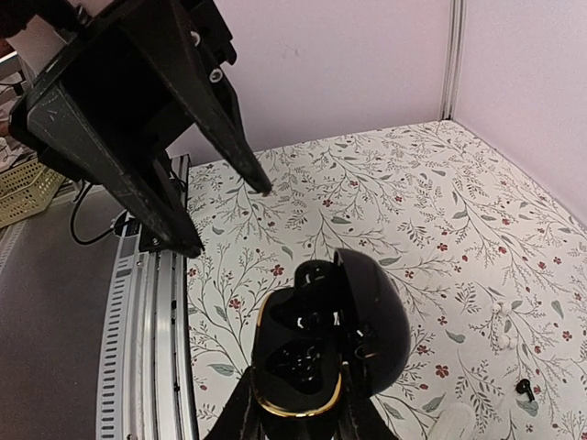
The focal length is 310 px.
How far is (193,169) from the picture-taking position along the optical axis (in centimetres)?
67.3

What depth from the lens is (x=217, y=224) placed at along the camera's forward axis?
0.523 metres

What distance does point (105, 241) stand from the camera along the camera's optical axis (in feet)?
1.684

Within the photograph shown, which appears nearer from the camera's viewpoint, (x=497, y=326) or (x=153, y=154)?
(x=153, y=154)

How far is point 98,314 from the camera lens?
0.389 m

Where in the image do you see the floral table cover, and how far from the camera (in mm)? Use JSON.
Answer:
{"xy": [413, 202], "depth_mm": 521}

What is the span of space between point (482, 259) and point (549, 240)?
16.0 centimetres

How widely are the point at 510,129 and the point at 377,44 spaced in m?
0.380

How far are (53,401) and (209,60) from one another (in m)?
0.452

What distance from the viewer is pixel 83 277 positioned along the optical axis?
44.8 centimetres

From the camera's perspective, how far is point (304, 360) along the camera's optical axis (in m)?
0.075

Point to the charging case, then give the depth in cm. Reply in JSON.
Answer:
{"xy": [316, 353], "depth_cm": 7.7}

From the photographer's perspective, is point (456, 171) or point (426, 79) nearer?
point (456, 171)

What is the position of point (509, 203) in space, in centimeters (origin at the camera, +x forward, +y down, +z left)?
(49.5, -2.9, -40.6)

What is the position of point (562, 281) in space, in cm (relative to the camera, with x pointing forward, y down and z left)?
(35.0, 9.8, -41.2)

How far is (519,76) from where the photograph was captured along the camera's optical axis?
52.1 centimetres

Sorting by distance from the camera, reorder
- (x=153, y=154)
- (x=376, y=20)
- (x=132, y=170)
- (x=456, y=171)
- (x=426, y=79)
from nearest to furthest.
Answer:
(x=132, y=170), (x=153, y=154), (x=456, y=171), (x=376, y=20), (x=426, y=79)

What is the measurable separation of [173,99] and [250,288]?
0.327m

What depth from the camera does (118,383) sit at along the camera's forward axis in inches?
12.19
